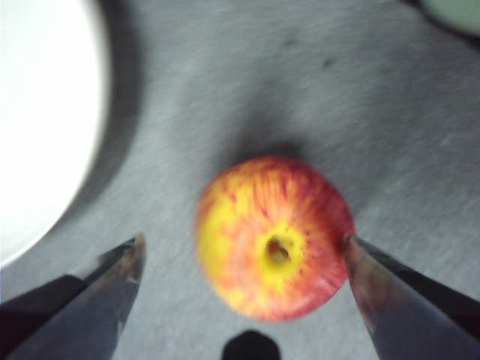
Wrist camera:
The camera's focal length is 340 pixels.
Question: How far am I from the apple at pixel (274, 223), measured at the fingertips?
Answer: 1.4 centimetres.

